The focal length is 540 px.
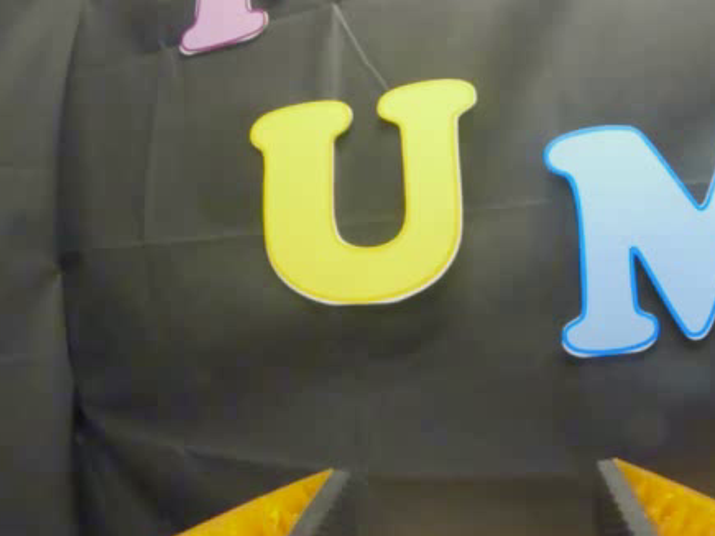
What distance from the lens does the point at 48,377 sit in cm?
91.3

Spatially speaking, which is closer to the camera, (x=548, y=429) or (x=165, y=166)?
(x=548, y=429)

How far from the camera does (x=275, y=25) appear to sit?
2.731 ft

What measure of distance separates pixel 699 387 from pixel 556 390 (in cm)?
19.5

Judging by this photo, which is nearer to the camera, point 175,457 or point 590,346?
point 590,346

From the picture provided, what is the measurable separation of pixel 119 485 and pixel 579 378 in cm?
89.1

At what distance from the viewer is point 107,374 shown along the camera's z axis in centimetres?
89.8

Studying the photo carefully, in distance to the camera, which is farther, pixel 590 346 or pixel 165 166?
pixel 165 166

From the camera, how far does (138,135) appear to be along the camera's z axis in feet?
3.005

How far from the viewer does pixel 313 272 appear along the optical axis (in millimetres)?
776

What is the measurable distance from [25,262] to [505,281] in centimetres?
90.4

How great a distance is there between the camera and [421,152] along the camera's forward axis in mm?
720

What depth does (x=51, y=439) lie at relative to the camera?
34.69 inches

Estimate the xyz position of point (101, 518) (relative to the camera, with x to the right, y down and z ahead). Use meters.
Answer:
(-0.590, 0.609, 0.927)

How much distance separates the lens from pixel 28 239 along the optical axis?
0.925 m

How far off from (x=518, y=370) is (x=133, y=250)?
0.681 m

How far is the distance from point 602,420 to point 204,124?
81.5cm

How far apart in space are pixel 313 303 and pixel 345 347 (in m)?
0.087

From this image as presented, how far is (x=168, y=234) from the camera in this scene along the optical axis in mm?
870

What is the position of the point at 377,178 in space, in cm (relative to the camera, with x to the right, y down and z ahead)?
(2.7, -14.8, 75.8)

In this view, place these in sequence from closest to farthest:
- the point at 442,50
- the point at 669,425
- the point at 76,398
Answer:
1. the point at 669,425
2. the point at 442,50
3. the point at 76,398

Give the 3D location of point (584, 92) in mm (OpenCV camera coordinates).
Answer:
(297, -269, 622)

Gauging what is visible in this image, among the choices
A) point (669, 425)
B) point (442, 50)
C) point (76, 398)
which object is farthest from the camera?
point (76, 398)
